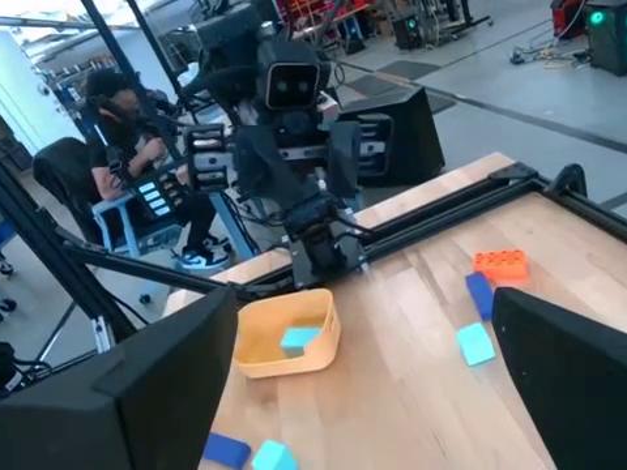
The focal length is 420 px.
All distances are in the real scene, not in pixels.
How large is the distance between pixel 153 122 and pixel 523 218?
176.1 centimetres

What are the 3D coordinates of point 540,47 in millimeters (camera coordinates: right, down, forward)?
(2209, -1825, 3974)

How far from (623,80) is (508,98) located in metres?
0.78

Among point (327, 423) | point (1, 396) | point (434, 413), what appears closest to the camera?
point (434, 413)

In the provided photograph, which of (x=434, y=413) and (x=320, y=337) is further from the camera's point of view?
(x=320, y=337)

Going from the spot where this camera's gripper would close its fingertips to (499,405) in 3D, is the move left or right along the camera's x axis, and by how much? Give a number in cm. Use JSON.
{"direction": "right", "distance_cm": 16.4}

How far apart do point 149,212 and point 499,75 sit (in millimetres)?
3481

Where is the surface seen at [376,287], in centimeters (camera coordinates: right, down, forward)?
(9.5, 7.9, 63.0)

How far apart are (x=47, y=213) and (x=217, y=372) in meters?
0.64

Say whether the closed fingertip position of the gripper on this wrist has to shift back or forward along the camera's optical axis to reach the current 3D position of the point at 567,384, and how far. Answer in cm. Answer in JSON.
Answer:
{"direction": "back", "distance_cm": 3.2}

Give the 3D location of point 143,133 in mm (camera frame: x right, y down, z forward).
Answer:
(-798, -477, 2018)

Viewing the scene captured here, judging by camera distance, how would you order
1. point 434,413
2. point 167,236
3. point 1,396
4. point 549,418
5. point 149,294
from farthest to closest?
point 149,294
point 167,236
point 1,396
point 434,413
point 549,418

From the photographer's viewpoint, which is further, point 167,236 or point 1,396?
point 167,236

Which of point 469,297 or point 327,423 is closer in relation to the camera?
point 327,423

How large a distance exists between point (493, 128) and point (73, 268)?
2981 millimetres

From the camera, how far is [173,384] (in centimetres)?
7.2

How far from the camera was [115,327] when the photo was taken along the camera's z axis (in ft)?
2.27

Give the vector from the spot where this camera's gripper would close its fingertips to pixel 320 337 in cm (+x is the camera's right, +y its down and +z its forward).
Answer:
(-0.6, 10.8, 41.1)

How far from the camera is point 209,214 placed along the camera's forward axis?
82.81 inches

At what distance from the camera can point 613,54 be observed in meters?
2.89

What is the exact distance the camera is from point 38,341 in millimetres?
2877

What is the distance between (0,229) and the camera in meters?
3.56

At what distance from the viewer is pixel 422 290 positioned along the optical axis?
58.3 centimetres

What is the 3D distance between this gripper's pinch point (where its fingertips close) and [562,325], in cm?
4.4

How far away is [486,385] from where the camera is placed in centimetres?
42.2

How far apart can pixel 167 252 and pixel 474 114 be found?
100.37 inches

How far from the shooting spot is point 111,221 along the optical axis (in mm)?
2080
